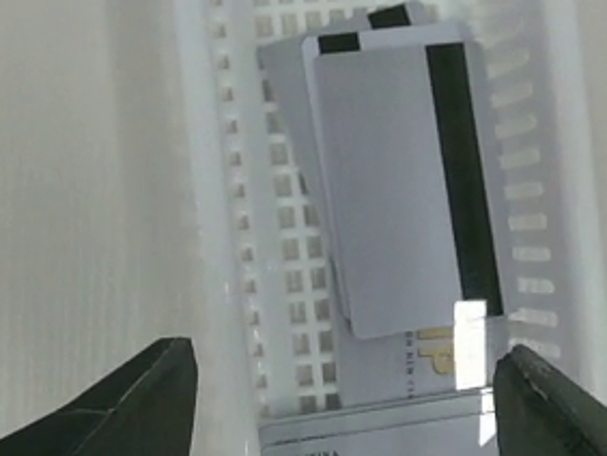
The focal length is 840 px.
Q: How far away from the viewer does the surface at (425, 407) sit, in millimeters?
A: 252
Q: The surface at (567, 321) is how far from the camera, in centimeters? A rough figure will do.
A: 24
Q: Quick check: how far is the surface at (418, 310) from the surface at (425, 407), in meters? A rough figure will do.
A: 0.03
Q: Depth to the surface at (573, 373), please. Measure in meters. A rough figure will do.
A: 0.23
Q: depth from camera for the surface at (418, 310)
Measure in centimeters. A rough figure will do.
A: 25
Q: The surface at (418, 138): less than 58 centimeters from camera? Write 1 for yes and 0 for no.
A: 1
